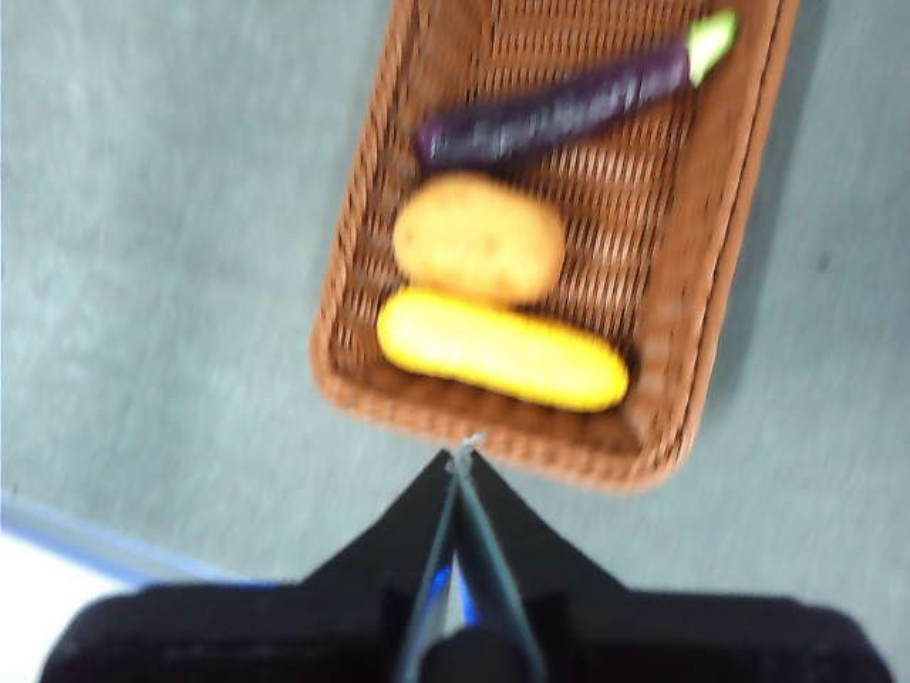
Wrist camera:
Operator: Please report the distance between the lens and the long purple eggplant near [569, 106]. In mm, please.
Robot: 331
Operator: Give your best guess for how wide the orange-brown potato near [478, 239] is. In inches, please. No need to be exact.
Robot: 2
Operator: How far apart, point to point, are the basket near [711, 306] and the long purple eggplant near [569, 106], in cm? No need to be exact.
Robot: 13
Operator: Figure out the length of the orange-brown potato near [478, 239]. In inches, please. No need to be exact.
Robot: 3
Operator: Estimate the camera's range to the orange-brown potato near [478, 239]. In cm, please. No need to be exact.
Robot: 31
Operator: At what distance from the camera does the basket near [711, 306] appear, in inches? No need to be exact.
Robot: 11
